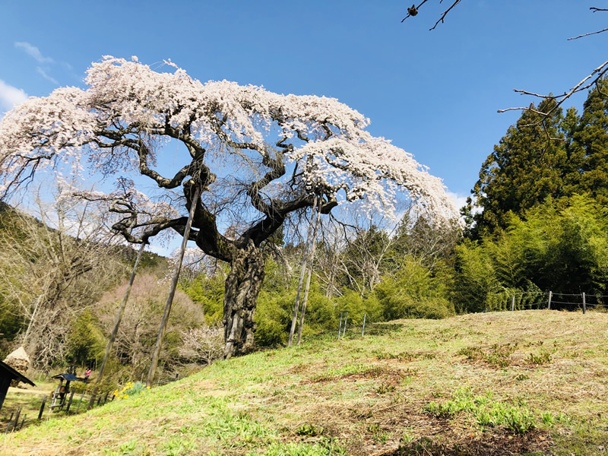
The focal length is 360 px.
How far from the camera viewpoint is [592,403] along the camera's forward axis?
3875mm

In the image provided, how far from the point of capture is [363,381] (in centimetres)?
588

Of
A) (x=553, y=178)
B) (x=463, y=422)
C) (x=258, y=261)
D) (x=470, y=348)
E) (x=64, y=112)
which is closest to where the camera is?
(x=463, y=422)

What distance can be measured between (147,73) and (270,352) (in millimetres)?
9678

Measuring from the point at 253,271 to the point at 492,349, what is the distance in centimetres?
786

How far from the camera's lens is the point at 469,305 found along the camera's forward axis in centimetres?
2003

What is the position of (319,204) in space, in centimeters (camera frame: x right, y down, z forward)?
(56, -87, 1301)

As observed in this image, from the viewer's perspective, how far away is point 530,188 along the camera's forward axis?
2403 centimetres

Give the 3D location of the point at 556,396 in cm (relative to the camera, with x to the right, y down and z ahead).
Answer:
(295, 196, 418)

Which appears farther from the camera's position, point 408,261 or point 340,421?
point 408,261

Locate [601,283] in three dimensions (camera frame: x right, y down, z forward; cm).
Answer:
(1364, 253, 1645)

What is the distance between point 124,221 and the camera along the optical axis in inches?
490

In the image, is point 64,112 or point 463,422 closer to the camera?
point 463,422

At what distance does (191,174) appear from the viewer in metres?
11.2

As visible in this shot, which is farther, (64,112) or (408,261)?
(408,261)

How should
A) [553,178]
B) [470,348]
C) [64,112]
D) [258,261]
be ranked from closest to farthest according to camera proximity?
[470,348]
[64,112]
[258,261]
[553,178]

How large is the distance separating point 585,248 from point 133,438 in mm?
18182

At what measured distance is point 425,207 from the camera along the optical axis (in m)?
14.1

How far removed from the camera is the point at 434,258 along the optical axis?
1152 inches

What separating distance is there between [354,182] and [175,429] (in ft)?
34.7

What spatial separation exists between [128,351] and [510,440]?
22278 millimetres

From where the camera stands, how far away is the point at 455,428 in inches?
141

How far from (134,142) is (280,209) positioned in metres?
5.29
